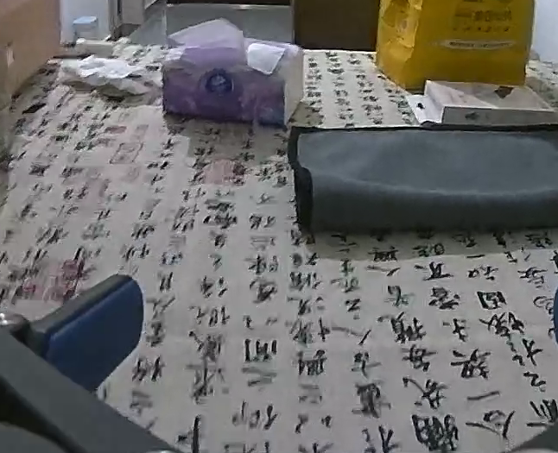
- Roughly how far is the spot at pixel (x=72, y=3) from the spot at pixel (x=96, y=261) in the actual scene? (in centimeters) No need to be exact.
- 290 centimetres
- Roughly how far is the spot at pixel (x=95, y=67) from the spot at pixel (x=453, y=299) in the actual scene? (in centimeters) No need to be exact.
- 54 centimetres
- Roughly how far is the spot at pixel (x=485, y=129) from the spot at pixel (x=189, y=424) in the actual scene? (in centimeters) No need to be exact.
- 44 centimetres
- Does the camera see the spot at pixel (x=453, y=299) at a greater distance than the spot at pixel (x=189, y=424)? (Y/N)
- Y
